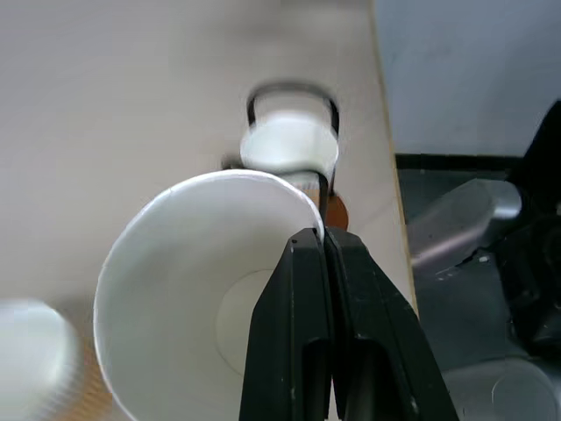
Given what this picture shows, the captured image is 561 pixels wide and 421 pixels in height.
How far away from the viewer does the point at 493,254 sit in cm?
44.6

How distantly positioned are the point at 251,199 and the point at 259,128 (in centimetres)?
17.1

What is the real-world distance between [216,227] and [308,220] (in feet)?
0.12

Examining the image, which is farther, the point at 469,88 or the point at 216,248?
the point at 469,88

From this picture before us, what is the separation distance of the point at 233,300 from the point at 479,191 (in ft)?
1.23

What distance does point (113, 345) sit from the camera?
9.0cm

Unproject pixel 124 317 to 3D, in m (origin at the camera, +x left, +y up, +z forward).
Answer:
(0.044, -0.030, 0.097)

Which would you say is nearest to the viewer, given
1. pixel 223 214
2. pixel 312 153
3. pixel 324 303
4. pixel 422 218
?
pixel 324 303

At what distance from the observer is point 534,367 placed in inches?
13.36

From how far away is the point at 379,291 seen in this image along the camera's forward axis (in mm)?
67

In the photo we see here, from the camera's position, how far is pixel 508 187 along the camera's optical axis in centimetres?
40.6

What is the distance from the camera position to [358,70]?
0.44 m

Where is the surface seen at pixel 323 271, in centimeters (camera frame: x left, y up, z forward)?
(-0.9, -1.2, 7.3)

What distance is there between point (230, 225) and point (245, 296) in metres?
0.04

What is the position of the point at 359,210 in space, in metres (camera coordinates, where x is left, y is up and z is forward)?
(-0.076, 0.002, 0.336)

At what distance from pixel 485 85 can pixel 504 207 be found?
2.007 ft

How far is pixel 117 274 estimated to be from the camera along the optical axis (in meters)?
0.10

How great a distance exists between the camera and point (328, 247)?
0.268 ft

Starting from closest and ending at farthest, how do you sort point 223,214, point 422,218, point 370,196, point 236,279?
point 223,214
point 236,279
point 370,196
point 422,218

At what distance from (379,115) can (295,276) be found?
14.59 inches

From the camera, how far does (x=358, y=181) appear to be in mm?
354

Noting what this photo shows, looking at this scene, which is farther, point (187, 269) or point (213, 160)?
point (213, 160)

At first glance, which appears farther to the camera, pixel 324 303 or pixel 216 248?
pixel 216 248
